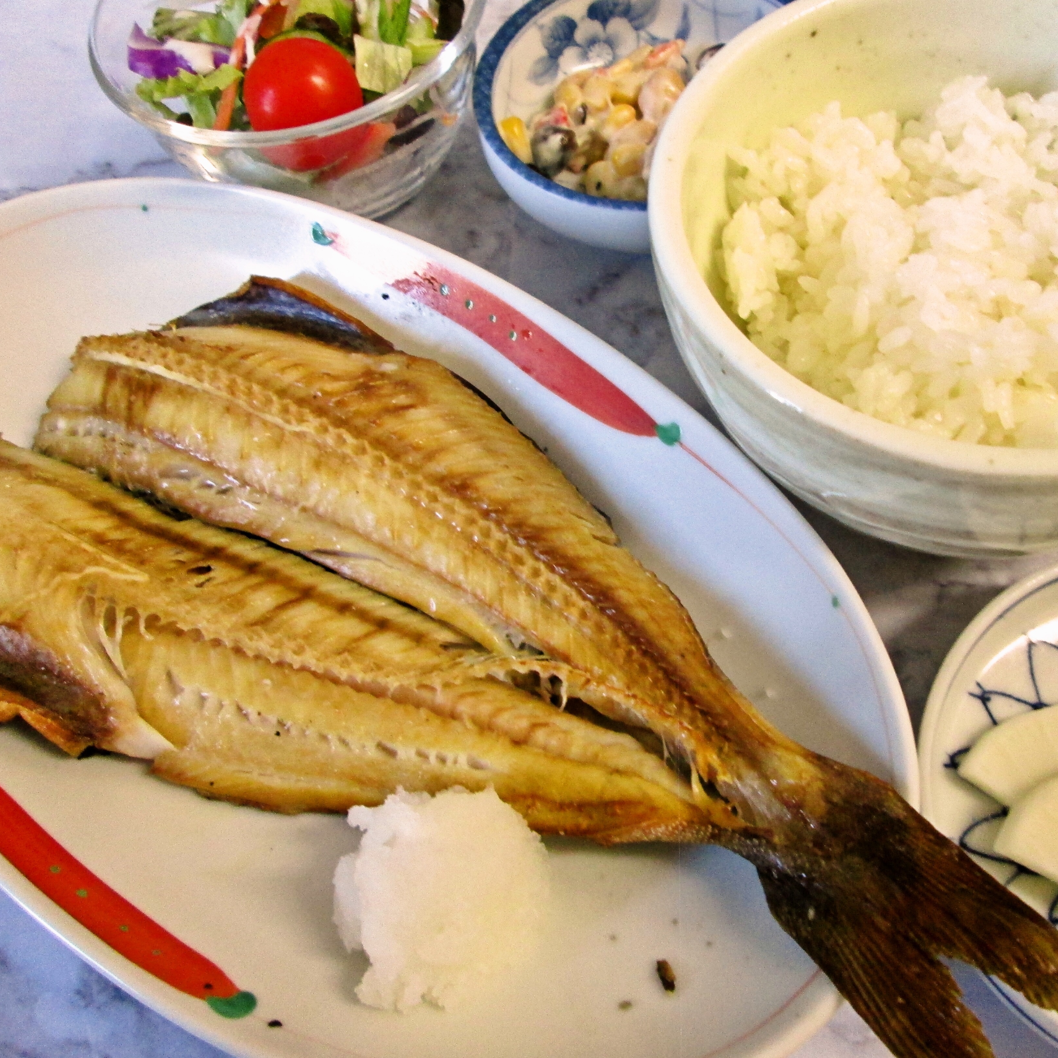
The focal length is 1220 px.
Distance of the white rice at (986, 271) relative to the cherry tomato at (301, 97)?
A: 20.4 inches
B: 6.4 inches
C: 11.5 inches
B
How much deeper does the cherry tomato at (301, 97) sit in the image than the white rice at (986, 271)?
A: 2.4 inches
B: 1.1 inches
A
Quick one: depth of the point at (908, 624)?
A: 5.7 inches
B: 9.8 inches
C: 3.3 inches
B
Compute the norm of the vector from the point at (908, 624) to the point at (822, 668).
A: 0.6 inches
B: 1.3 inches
B
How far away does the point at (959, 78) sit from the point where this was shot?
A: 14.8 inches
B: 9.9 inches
B
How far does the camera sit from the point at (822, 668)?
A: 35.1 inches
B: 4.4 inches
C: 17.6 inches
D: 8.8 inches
D
